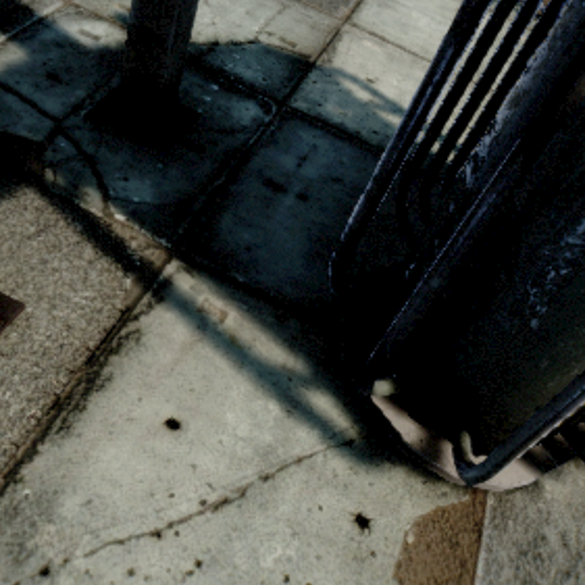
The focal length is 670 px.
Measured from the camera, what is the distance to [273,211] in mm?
4448

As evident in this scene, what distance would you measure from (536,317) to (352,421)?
3.93ft

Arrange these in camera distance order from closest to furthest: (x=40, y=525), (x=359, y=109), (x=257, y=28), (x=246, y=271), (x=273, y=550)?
1. (x=40, y=525)
2. (x=273, y=550)
3. (x=246, y=271)
4. (x=359, y=109)
5. (x=257, y=28)

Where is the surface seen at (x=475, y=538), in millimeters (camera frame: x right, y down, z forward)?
(891, 1192, 3370)

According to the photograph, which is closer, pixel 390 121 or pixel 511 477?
pixel 511 477

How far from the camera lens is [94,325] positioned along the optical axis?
344 cm

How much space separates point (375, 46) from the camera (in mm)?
6473

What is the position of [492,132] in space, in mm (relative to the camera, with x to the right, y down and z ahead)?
(855, -698, 2872)

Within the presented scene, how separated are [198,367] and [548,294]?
1.74 metres

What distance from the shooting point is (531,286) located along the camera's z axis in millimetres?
2687

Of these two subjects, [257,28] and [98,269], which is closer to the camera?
[98,269]

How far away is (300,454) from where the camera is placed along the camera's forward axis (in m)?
3.35

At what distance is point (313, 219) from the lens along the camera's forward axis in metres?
4.52

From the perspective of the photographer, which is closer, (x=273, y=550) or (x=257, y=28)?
(x=273, y=550)

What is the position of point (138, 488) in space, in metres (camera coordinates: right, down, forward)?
(-0.69, 0.86, 2.98)

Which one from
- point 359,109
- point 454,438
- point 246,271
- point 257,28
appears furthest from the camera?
point 257,28

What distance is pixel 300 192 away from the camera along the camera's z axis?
466 centimetres

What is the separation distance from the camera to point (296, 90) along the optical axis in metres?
5.51

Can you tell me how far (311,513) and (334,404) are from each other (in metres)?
0.62

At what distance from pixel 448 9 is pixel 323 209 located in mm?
4364

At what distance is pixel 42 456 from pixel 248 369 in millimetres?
1122

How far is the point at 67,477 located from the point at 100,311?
93cm

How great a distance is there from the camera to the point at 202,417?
10.9ft
